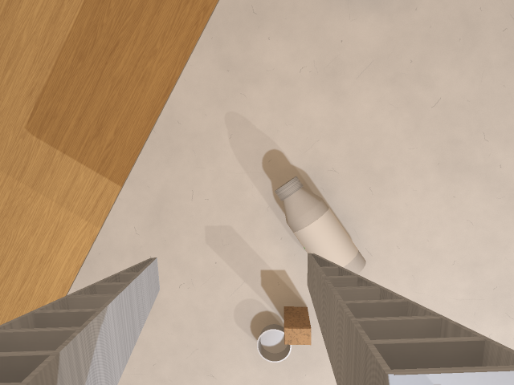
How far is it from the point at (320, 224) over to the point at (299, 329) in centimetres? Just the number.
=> 11
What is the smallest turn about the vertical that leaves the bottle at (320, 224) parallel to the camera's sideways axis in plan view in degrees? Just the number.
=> 55
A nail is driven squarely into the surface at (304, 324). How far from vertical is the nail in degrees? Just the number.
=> 88
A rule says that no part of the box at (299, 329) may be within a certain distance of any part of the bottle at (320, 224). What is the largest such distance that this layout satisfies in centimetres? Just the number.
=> 4
